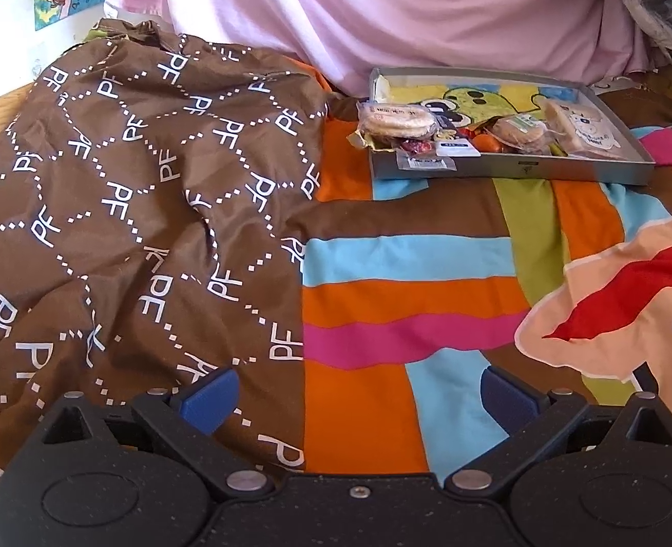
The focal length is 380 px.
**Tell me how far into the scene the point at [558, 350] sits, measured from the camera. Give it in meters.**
0.254 meters, roughly.

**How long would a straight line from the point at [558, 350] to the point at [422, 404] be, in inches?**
I'd say 4.6 inches.

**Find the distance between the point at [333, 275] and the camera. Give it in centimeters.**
I'd say 32.6 centimeters.

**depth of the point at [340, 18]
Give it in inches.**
19.9 inches from the camera.

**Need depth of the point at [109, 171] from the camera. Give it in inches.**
Depth: 11.9 inches.

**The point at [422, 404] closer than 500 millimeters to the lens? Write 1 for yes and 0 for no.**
1

